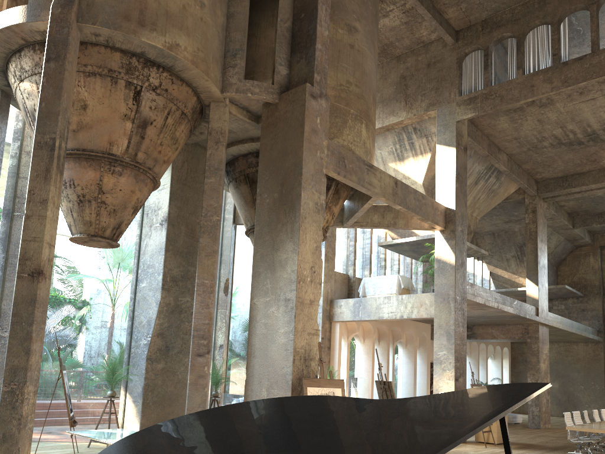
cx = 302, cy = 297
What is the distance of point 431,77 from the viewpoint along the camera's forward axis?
15.3 m

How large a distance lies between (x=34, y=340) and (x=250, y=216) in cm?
633

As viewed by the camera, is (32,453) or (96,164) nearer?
(96,164)

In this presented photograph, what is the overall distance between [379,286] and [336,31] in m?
7.87

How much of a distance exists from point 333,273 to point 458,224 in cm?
468

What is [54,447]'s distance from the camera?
31.8 feet

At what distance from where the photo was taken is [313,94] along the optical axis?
891 centimetres

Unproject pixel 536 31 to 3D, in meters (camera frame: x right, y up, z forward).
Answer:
(6.18, 7.03, 13.72)

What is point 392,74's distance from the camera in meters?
16.3

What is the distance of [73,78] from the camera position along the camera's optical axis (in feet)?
24.1

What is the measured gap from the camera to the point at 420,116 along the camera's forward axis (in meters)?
15.5

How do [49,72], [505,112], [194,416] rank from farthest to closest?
[505,112] > [49,72] > [194,416]

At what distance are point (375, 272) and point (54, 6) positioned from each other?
2040 inches

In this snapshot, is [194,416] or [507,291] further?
[507,291]

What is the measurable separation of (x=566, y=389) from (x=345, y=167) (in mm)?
21576

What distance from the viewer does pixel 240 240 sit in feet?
191

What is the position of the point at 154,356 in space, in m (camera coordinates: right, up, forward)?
(-3.04, -1.22, 10.66)

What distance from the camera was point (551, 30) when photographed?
43.0 feet

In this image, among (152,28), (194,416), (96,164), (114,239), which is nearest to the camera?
(194,416)

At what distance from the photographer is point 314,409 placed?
5.89 feet

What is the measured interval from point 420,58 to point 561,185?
25.7 feet

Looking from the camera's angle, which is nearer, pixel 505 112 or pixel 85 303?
pixel 505 112

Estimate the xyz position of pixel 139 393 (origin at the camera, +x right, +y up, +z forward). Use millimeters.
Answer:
(-3295, -1957, 10511)
